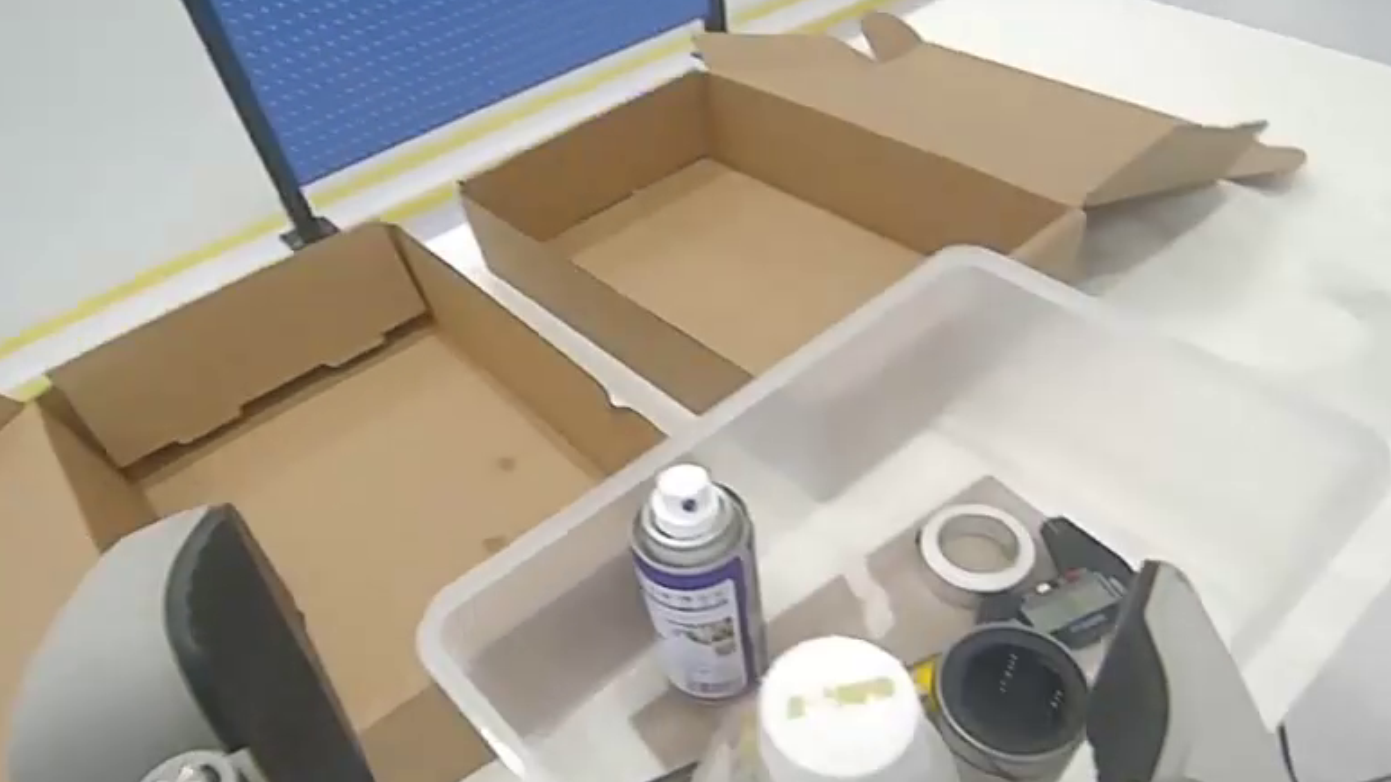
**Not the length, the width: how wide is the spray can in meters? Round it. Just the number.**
0.04

